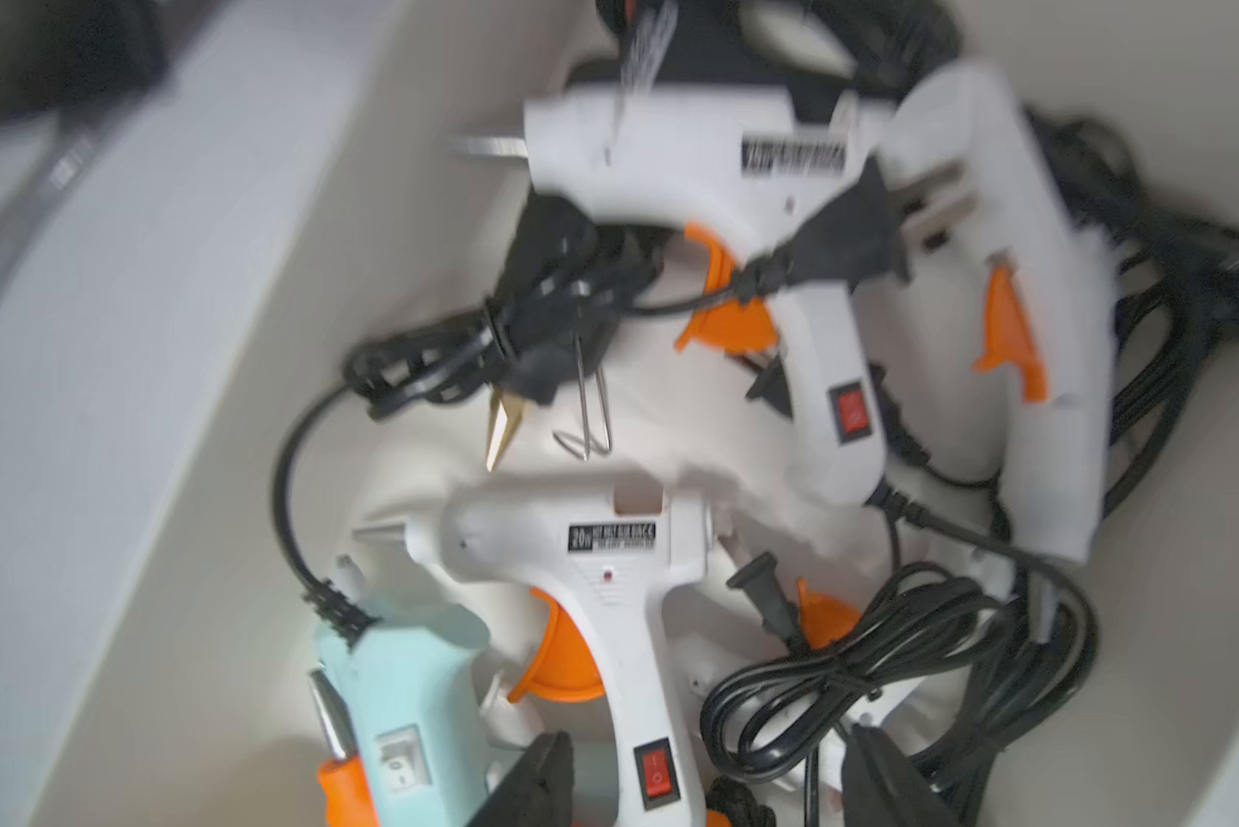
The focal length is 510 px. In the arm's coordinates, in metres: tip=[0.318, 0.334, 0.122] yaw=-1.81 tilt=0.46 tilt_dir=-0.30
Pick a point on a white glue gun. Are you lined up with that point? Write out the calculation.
White glue gun: at (621, 565)
Spot straight below the gripper: (668, 617)
Error right in the image ≈ -0.015 m
Error up in the image ≈ 0.016 m
Image right, in the arm's axes = (cos(yaw), sin(yaw)) = (cos(-1.81), sin(-1.81)) = (-0.237, -0.972)
Image up, in the arm's axes = (-sin(yaw), cos(yaw)) = (0.972, -0.237)
Move = error right * image right + error up * image up = -0.015 * (-0.237, -0.972) + 0.016 * (0.972, -0.237) = (0.019, 0.011) m
Goal = tip + move = (0.318, 0.334) + (0.019, 0.011) = (0.337, 0.345) m
Distance to move = sqrt(0.019^2 + 0.011^2) = 0.022 m
Lined up (within 0.02 m)? 0.022 >= 0.02, so no
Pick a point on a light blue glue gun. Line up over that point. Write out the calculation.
Light blue glue gun: at (398, 691)
Spot straight below the gripper: (668, 617)
Error right in the image ≈ -0.075 m
Error up in the image ≈ -0.012 m
Image right, in the arm's axes = (cos(yaw), sin(yaw)) = (cos(-1.81), sin(-1.81)) = (-0.237, -0.972)
Image up, in the arm's axes = (-sin(yaw), cos(yaw)) = (0.972, -0.237)
Move = error right * image right + error up * image up = -0.075 * (-0.237, -0.972) + (-0.012) * (0.972, -0.237) = (0.006, 0.076) m
Goal = tip + move = (0.318, 0.334) + (0.006, 0.076) = (0.324, 0.410) m
Distance to move = sqrt(0.006^2 + 0.076^2) = 0.076 m
Already lined up (within 0.02 m)? 0.076 >= 0.02, so no
